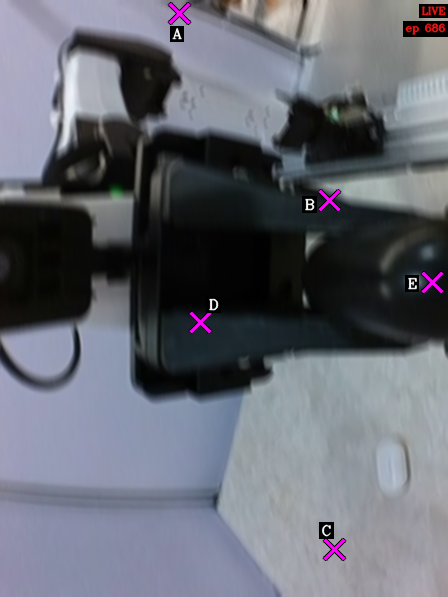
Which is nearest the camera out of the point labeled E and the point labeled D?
The point labeled E, it seems.
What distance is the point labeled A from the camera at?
0.720 m from the camera.
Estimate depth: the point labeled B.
Approximately 0.108 m.
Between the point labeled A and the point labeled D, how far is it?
Somewhere around 0.828 m.
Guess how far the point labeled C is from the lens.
About 0.533 m from the camera.
